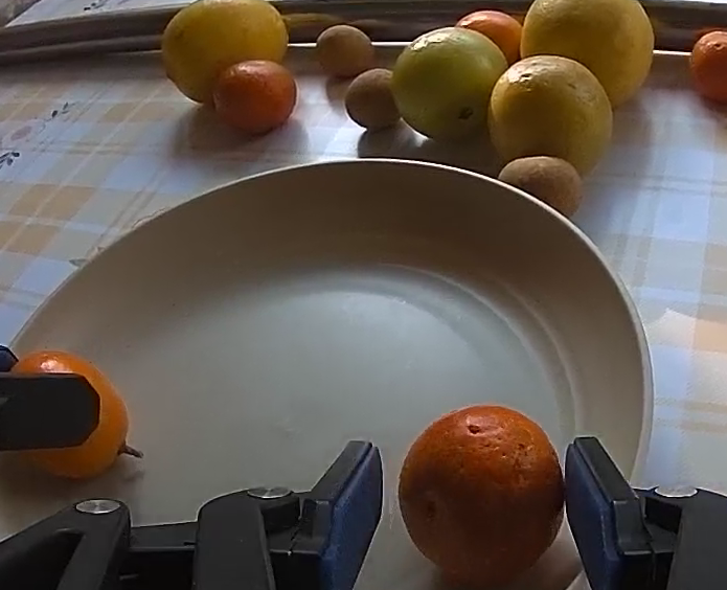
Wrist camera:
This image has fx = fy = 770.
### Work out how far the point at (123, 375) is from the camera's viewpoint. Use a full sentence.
The range from the camera to the point at (123, 375) is 0.256 m.

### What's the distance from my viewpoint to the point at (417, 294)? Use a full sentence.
Along the camera's viewing axis, the point at (417, 294) is 0.254 m out.

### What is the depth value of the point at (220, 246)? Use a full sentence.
In camera coordinates, the point at (220, 246) has a depth of 0.278 m.

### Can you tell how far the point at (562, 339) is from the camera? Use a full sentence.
The point at (562, 339) lies at roughly 0.219 m from the camera.

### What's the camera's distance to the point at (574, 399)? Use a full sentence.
From the look of it, the point at (574, 399) is 0.205 m from the camera.

